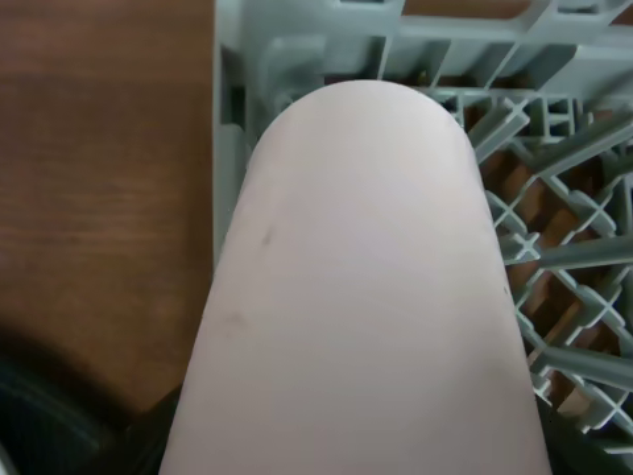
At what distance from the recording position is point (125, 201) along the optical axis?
253mm

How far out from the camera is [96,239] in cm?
25.0

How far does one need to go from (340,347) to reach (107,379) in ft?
0.713

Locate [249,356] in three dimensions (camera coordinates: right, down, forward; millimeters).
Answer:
(-10, 18, 67)

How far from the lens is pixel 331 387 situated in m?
0.061

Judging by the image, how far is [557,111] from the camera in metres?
0.249

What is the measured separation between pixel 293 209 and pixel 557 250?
7.26 inches

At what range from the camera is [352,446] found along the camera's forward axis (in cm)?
5.7

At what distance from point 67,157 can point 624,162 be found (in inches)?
12.58

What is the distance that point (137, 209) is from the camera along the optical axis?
9.95 inches

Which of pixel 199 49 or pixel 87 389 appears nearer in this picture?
pixel 87 389

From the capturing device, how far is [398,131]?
9.2 cm

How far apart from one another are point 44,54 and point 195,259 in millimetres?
152

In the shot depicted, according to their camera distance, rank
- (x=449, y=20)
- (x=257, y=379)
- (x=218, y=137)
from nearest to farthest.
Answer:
(x=257, y=379) < (x=218, y=137) < (x=449, y=20)

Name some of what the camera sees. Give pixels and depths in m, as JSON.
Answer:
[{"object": "pink cup", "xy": [363, 290], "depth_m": 0.068}]

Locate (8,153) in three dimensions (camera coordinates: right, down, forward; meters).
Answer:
(-0.174, -0.047, 0.256)

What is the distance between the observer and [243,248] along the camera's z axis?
8.4cm

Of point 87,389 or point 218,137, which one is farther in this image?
point 87,389
